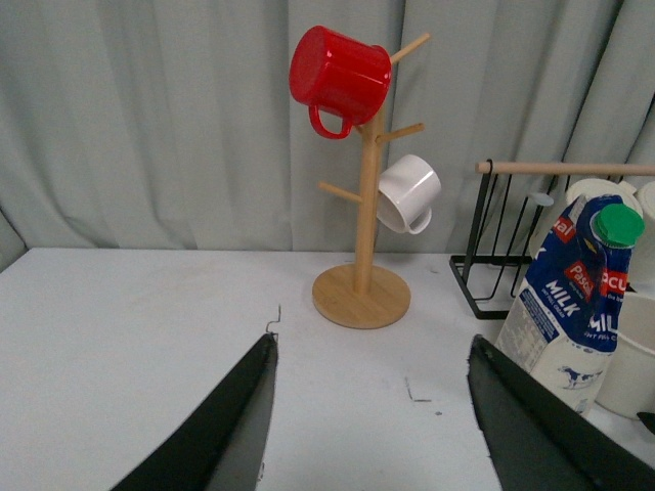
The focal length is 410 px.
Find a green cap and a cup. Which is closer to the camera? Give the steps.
Green cap: at (617, 224), depth ≈ 28.7 cm
Cup: at (410, 184), depth ≈ 45.8 cm
Depths: 28.7 < 45.8
Closer to the camera: green cap
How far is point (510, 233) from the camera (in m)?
0.57
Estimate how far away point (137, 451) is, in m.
0.35
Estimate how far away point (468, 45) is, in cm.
44.2
